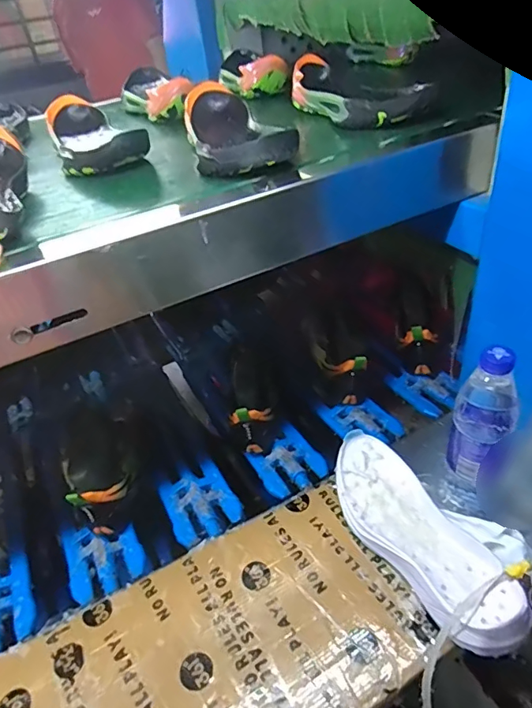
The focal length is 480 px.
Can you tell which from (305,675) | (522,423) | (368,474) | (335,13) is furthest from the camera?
(335,13)

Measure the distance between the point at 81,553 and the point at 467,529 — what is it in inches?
19.58

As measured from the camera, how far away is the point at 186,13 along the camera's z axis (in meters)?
1.162

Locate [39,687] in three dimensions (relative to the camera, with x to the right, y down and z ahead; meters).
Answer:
(-0.233, 0.344, 0.500)

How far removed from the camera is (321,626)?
1.692 feet

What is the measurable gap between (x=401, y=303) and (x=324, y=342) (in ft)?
0.505

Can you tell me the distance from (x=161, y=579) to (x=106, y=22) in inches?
87.19

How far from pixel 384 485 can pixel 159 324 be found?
632 mm

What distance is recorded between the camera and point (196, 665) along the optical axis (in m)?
0.497

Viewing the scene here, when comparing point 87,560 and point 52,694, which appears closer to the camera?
point 52,694

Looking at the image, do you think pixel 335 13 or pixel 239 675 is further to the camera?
pixel 335 13

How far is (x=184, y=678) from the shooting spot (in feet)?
1.604

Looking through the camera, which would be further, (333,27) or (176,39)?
(176,39)

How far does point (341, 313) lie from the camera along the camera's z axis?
0.803 meters

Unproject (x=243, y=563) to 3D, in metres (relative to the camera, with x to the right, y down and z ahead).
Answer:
(-0.027, 0.250, 0.578)

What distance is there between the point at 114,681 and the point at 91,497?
20.6 centimetres

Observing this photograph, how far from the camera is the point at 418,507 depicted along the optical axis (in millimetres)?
590

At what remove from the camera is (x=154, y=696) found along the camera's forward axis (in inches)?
18.88

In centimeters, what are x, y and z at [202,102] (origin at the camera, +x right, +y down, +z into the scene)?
(-8.5, -33.6, 64.7)

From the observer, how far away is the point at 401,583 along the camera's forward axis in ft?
1.769

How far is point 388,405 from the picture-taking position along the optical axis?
0.927 meters

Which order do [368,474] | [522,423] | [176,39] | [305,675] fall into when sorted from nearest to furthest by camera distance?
[305,675] → [522,423] → [368,474] → [176,39]

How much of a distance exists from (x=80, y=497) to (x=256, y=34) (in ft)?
3.342
